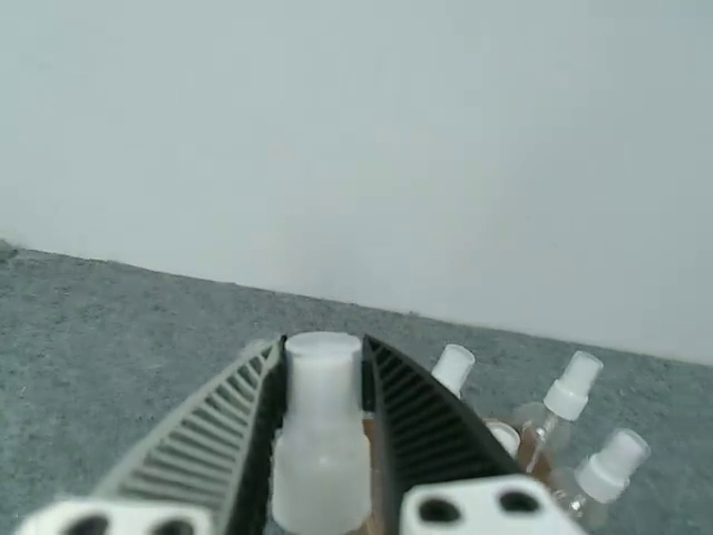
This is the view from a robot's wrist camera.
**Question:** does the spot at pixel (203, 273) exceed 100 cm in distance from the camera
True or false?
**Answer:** False.

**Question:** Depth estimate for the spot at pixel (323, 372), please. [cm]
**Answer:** About 11.9 cm from the camera.

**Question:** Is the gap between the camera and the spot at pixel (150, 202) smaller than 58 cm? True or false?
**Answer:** True.

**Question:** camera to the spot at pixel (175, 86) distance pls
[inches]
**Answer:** Approximately 15.7 in.

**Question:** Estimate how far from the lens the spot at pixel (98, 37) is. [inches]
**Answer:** Roughly 15.0 in from the viewpoint.

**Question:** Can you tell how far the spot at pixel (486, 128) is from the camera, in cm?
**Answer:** Roughly 42.5 cm.

